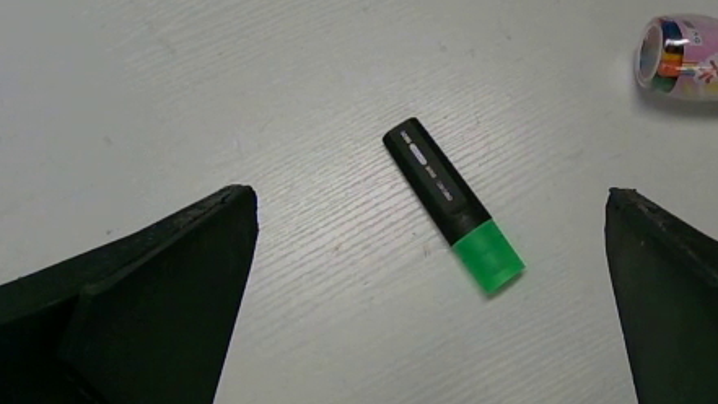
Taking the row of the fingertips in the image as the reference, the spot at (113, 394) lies below it.
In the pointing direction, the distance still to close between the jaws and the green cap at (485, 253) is 8.2 cm.
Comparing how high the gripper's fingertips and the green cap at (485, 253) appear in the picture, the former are higher.
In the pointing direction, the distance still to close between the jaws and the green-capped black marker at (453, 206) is 10.6 cm.
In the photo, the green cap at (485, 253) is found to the right of the gripper.
